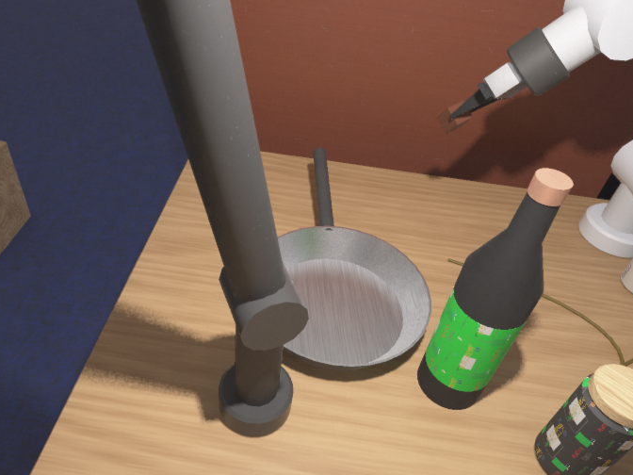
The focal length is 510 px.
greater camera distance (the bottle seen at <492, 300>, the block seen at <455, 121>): the block
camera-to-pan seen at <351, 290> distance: 71.5 centimetres
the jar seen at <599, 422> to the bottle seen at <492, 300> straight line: 14.7 centimetres
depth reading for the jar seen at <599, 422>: 47.9 centimetres
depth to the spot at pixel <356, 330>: 66.4 centimetres
